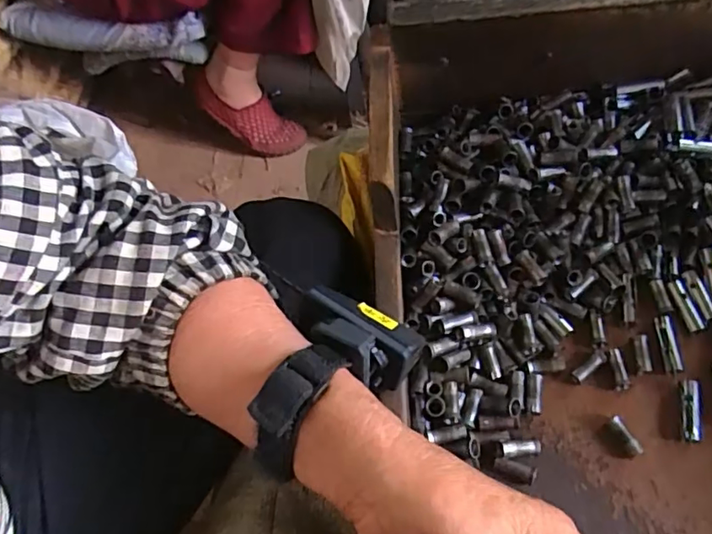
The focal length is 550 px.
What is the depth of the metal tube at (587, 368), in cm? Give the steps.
Edges: (573, 380), (605, 352)
Real size: about 2.8 cm
Apparent size = sqrt((605 - 573)^2 + (380 - 352)^2) = 43 px
Distance from the camera = focal length * real size / apparent size = 550 * 2.8 / 43 = 35.8 cm
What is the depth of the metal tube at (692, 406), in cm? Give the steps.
Edges: (689, 379), (693, 442)
Real size: about 3.9 cm
Apparent size = sqrt((693 - 689)^2 + (442 - 379)^2) = 63 px
Distance from the camera = focal length * real size / apparent size = 550 * 3.9 / 63 = 34.0 cm
